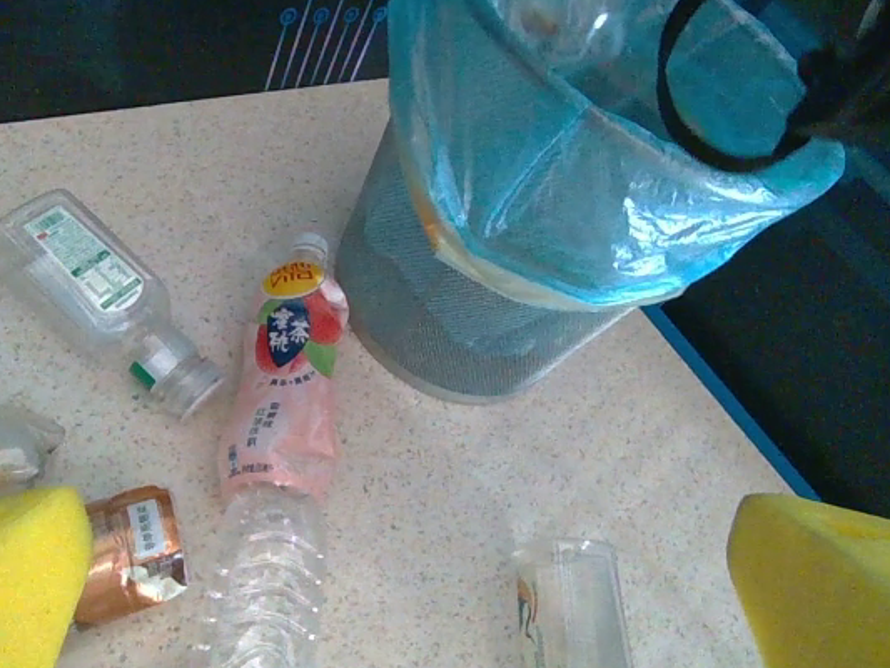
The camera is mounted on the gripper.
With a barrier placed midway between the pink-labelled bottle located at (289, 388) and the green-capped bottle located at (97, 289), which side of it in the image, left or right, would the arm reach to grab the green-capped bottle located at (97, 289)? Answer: Left.
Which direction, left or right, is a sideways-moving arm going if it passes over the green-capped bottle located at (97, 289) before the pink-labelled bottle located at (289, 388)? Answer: Right.
